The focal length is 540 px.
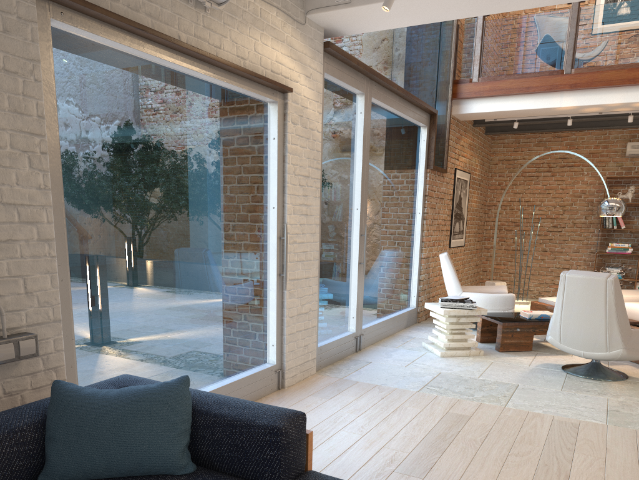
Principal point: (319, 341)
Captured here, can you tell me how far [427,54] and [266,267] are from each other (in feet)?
14.5

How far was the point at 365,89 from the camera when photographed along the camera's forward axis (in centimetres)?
523

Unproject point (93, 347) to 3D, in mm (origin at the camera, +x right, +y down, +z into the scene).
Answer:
(-1193, 30, 2869)

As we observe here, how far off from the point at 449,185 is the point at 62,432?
718 centimetres

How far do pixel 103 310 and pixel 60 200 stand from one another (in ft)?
2.01

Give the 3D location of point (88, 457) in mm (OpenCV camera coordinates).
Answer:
(-836, 417, 1967)

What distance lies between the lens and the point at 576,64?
22.5 feet

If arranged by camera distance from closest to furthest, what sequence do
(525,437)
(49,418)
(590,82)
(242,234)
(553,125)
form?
(49,418) < (525,437) < (242,234) < (590,82) < (553,125)

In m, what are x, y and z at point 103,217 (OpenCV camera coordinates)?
(-1.12, -0.64, 2.83)

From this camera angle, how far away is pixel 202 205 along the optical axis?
348 centimetres

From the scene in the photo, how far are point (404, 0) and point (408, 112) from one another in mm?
2600

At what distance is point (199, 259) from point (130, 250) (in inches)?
22.8

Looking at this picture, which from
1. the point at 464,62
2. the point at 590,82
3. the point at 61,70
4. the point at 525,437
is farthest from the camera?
the point at 464,62

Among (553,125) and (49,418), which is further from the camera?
(553,125)

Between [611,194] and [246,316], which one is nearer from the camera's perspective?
[246,316]

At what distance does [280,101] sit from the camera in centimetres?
400

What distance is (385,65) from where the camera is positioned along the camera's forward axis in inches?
273

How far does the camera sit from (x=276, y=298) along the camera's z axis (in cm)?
429

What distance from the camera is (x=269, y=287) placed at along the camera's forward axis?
429 cm

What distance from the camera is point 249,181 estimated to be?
12.8 ft

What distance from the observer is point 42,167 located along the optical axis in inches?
94.2

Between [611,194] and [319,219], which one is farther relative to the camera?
[611,194]

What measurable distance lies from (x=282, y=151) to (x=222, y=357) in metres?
1.61
